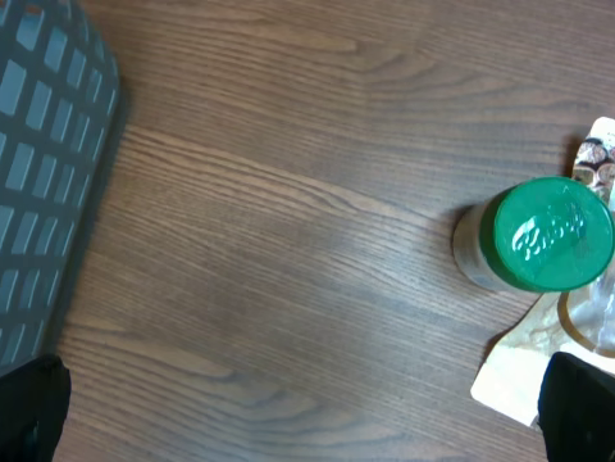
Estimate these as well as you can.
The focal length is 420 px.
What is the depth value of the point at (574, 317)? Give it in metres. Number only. 0.29
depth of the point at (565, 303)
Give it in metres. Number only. 0.30
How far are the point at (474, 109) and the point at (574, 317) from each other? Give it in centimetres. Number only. 17
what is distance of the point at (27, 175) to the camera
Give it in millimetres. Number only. 229
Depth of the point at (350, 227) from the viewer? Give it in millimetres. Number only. 328
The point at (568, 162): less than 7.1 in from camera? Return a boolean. False
